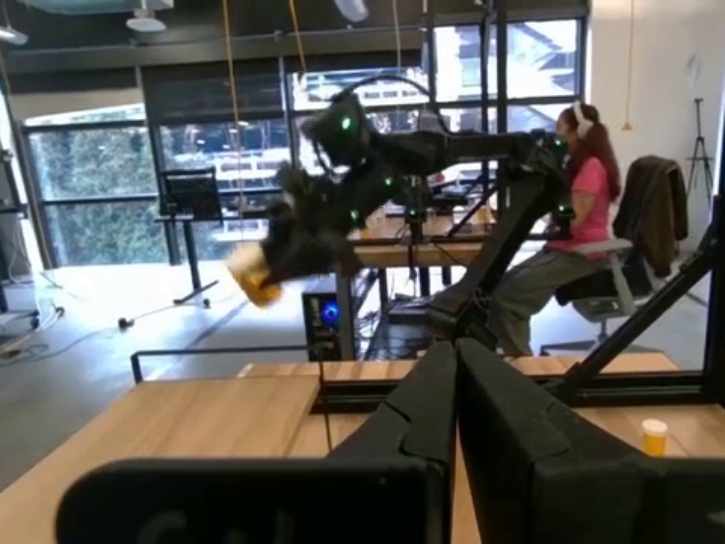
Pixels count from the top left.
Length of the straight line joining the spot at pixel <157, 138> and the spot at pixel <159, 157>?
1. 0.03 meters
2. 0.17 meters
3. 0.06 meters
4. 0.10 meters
2
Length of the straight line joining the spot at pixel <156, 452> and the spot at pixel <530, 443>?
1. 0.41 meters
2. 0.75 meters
1
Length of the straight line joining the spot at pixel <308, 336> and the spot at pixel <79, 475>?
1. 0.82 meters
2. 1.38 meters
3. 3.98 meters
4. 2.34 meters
4
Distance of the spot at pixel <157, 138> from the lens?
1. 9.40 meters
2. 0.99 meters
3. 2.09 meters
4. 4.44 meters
4
